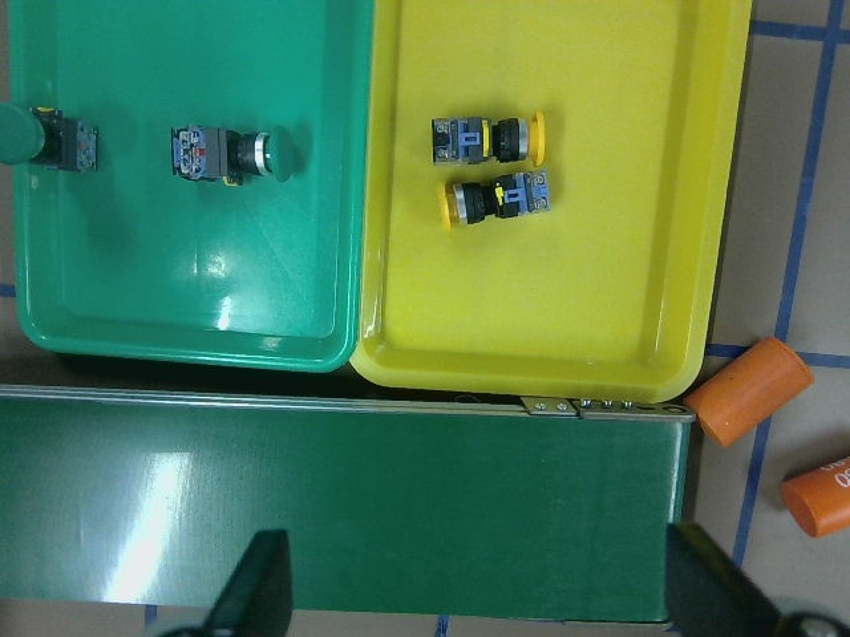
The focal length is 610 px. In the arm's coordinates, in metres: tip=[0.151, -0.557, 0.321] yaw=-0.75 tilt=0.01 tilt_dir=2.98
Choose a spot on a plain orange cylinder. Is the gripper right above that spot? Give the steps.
Plain orange cylinder: at (768, 374)
Going straight down, the gripper lands at: (448, 353)
Gap right in the image ~ 0.234 m
Gap up in the image ~ -0.015 m
Image right, in the arm's axes = (cos(yaw), sin(yaw)) = (cos(-0.75), sin(-0.75)) = (0.732, -0.682)
Image up, in the arm's axes = (-sin(yaw), cos(yaw)) = (0.682, 0.732)
Move = gap right * image right + gap up * image up = 0.234 * (0.732, -0.682) + (-0.015) * (0.682, 0.732) = (0.161, -0.171) m
Goal = tip + move = (0.151, -0.557) + (0.161, -0.171) = (0.312, -0.728) m
Distance to move = sqrt(0.161**2 + (-0.171)**2) = 0.235 m
Lined up (within 0.02 m)? 0.235 >= 0.02, so no
